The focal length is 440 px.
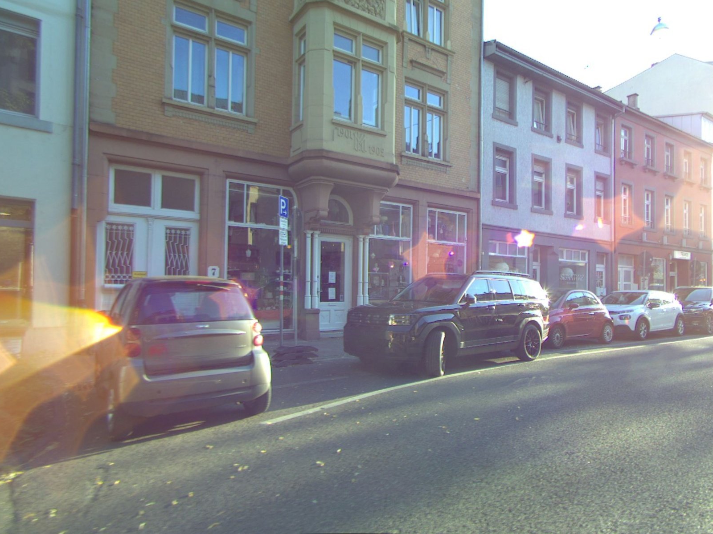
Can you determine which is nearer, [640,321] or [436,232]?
[640,321]

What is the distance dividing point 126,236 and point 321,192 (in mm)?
4572

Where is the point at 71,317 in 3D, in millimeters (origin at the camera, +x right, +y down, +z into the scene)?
(-5710, 978, 8777)

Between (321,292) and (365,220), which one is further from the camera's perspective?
(321,292)

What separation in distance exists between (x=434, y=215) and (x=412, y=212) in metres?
1.34

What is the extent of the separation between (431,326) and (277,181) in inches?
236

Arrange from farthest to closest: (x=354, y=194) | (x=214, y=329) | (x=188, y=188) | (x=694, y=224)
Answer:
(x=694, y=224)
(x=354, y=194)
(x=188, y=188)
(x=214, y=329)

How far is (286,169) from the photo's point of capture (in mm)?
11343

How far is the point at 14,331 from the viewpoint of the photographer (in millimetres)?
6302

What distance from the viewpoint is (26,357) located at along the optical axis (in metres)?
8.30

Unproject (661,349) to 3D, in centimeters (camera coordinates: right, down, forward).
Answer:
(709, 185, 1020)

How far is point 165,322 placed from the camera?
14.1 ft

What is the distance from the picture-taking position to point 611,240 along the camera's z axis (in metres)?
20.9

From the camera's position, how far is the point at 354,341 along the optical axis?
24.3ft

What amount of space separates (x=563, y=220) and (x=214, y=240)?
14.9 meters

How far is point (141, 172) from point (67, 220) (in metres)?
1.82

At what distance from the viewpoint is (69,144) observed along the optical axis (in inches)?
344

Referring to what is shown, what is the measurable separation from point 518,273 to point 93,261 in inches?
572

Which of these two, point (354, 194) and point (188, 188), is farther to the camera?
point (354, 194)

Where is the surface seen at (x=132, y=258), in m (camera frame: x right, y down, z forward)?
(-4.94, -0.18, 9.65)

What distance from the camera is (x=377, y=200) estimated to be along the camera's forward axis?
1330 cm

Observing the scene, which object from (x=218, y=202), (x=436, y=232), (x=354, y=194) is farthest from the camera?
(x=436, y=232)

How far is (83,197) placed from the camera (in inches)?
350
